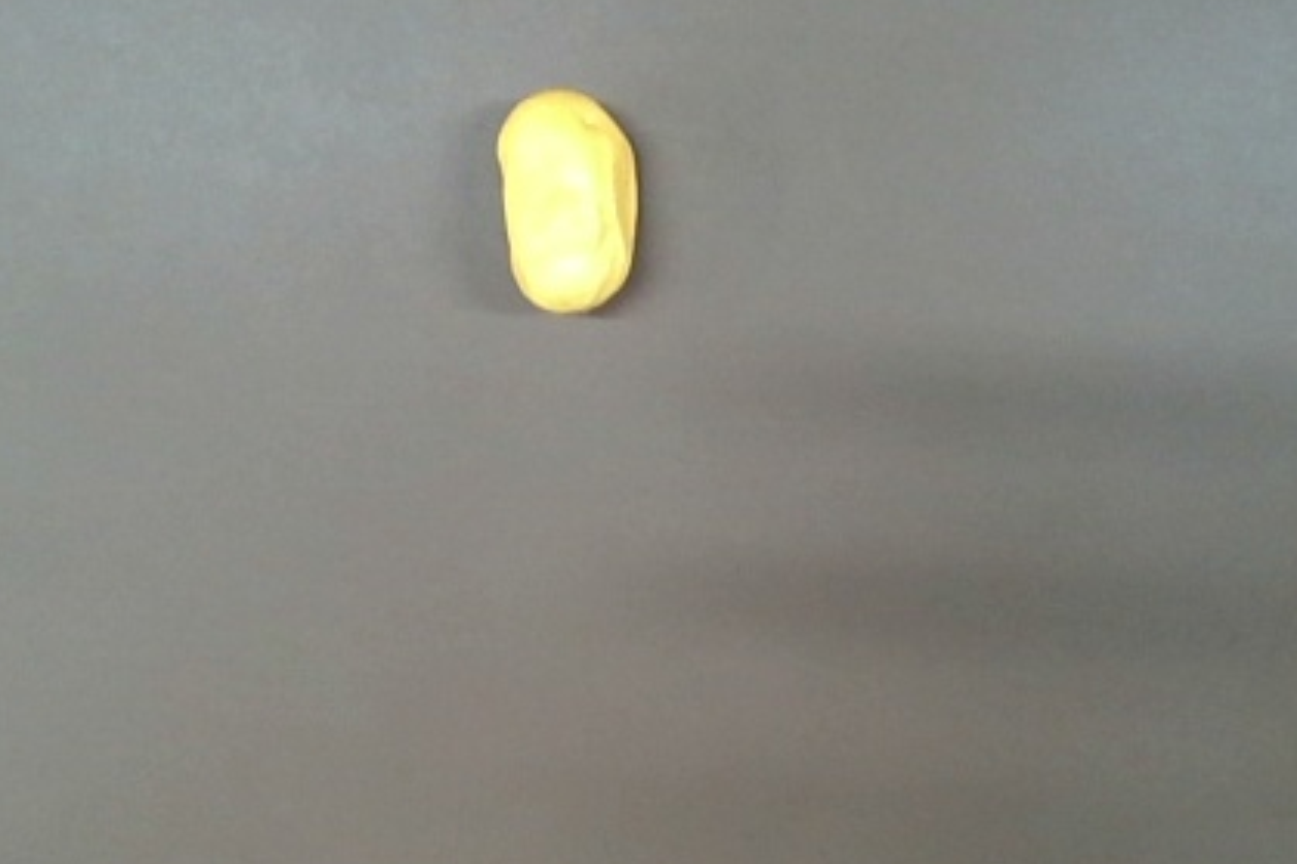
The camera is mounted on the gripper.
How long is the yellow potato in actual size? I need it in mm. Approximately 89 mm.
Width of the yellow potato please. I need it in mm. Around 55 mm across.
